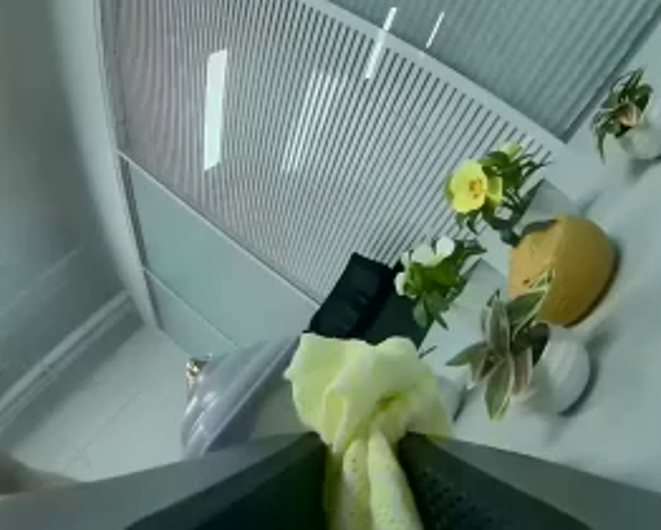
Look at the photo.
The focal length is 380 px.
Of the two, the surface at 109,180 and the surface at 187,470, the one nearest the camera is the surface at 187,470.
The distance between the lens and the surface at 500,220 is 38.5 centimeters.
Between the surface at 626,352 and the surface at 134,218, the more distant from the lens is the surface at 134,218.
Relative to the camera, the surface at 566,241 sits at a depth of 26.1 centimeters.
